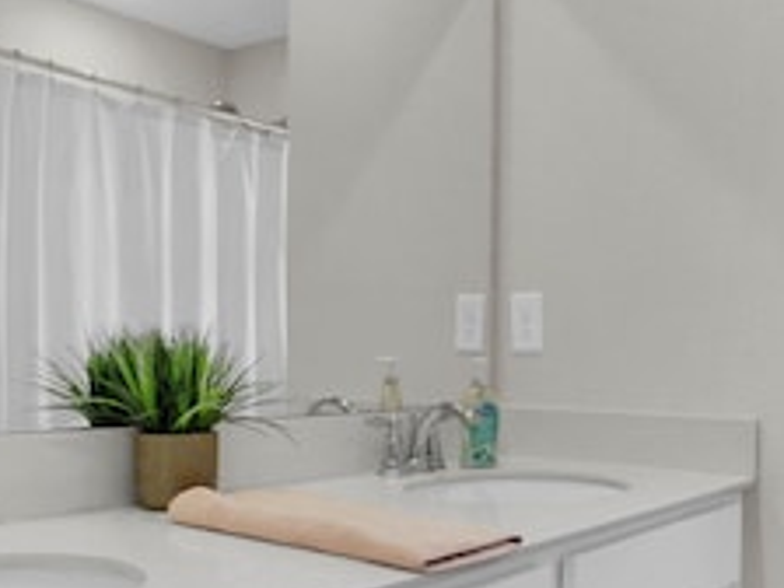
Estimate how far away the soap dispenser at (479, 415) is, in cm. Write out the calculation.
Endpoints: (482, 359), (482, 469)
Real span ~ 21.4 cm
Span in pixels = 469 - 359 = 110 px
Focal length ~ 960 px
Distance = focal length * real span / span in pixels = 960 * 21.4 / 110 = 186.8 cm
